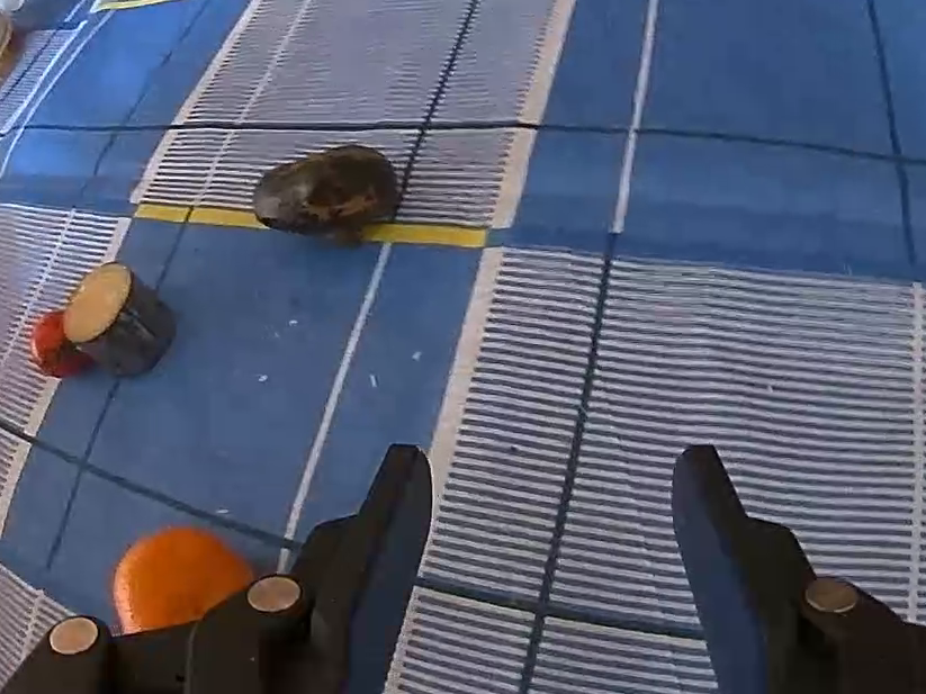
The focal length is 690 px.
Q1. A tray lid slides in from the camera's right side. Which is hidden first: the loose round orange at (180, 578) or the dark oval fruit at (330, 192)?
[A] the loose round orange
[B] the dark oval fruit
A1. B

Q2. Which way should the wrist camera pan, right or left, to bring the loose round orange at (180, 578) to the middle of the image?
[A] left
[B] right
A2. A

